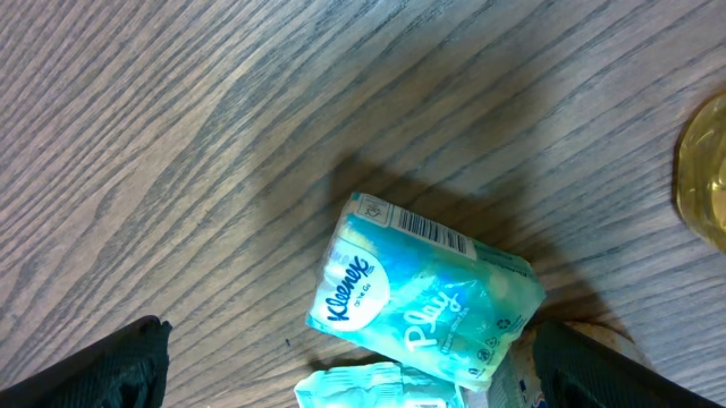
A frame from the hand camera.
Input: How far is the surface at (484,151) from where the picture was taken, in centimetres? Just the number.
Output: 13.3
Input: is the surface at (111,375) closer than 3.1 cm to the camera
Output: nope
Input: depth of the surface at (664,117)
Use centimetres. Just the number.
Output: 11.9
